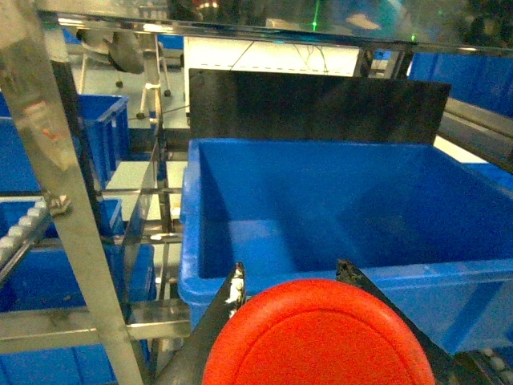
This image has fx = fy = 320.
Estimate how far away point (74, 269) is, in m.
0.34
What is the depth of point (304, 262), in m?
0.55
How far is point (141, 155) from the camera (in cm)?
98.9
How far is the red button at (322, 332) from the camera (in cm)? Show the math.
Actual span: about 3.7 cm
Edge pixels: (220, 332), (412, 332)
Span in pixels = 412 - 220 = 192 px
Depth = focal length * actual span / span in pixels = 320 * 3.7 / 192 = 6.2 cm
